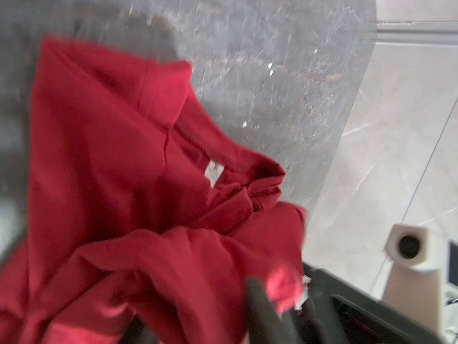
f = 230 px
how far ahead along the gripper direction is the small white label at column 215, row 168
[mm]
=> about 92 millimetres
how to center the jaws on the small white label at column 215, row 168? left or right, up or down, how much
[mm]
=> right: 10 millimetres, up: 7 millimetres
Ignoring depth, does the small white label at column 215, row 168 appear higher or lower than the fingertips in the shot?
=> higher
